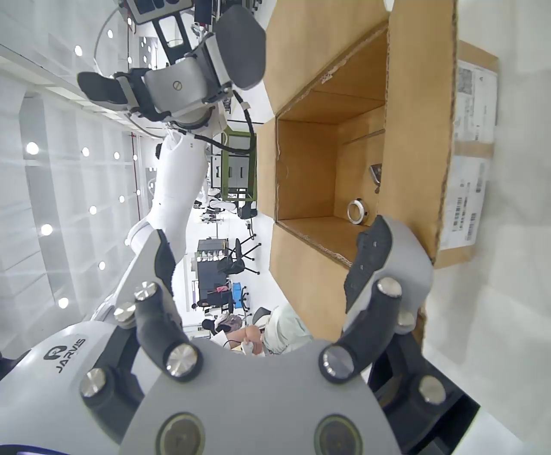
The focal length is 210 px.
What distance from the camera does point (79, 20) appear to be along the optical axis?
13.206ft

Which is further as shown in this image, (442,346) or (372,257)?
(442,346)

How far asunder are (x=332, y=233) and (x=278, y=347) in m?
0.798

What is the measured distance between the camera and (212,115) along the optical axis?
282mm

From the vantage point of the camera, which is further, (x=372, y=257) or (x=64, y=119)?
(x=64, y=119)

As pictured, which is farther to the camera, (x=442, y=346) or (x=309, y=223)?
(x=309, y=223)

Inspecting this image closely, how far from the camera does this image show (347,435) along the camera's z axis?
0.146 feet

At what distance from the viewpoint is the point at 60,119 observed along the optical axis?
4260mm

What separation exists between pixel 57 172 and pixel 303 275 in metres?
5.991

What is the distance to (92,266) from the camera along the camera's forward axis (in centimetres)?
482.7

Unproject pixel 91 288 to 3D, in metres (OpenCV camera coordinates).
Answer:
(-4.146, 1.678, 4.712)

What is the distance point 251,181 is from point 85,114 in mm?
5654

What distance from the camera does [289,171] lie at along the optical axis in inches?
18.60

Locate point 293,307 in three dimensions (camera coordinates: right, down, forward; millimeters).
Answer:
(48, 157, 358)

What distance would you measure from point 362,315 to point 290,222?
0.391 m

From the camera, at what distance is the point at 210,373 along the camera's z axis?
55 mm

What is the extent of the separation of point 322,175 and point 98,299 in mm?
6425

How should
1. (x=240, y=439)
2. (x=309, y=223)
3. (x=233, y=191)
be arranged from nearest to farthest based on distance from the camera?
(x=240, y=439) → (x=309, y=223) → (x=233, y=191)

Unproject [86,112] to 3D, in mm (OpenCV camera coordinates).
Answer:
(-4564, -2693, 4977)

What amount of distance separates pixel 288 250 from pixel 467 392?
0.329 metres

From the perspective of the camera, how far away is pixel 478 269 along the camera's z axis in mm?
228

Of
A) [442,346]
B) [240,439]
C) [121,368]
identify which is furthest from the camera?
[442,346]

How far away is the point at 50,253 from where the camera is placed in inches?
152.39
